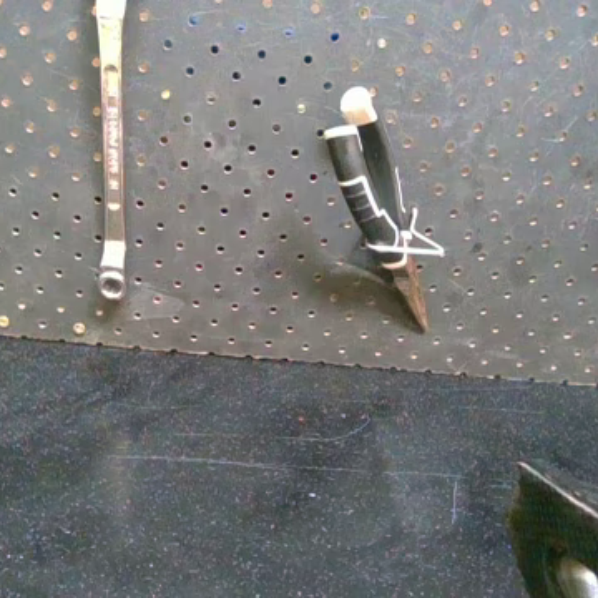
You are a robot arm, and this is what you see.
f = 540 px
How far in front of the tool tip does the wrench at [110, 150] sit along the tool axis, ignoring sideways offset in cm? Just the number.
24.0
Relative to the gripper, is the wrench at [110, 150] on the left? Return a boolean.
true
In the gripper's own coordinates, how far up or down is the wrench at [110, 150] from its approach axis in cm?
up: 1.3
